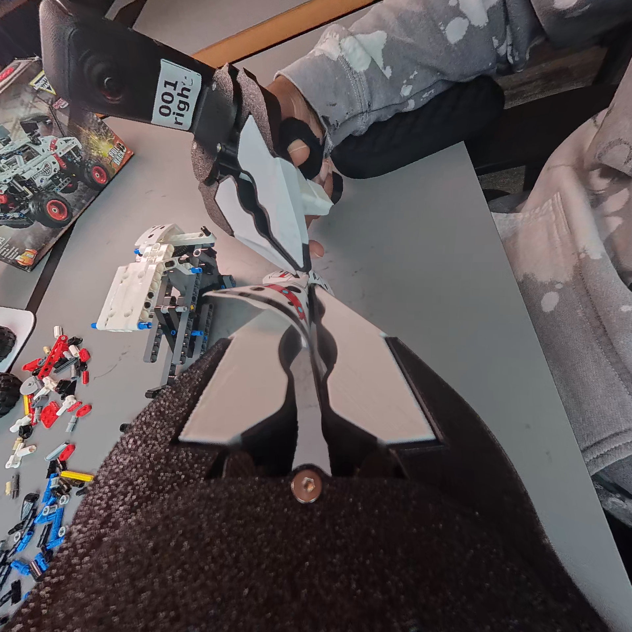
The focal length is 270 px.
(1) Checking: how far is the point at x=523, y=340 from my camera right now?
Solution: 19.2 cm or so.
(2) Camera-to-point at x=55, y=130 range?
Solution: That's 38.5 cm.
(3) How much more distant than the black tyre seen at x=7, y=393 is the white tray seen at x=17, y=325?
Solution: By about 6.6 cm.
